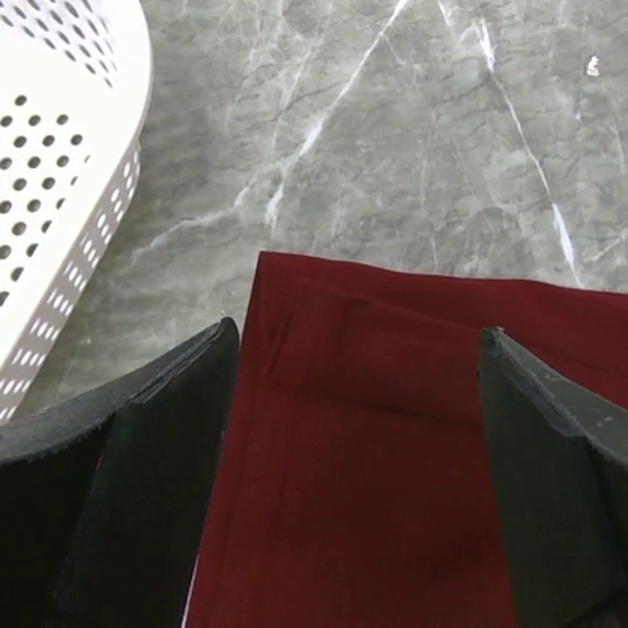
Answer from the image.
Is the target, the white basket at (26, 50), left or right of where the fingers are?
Left.
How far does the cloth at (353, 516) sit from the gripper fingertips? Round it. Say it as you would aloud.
Five inches.
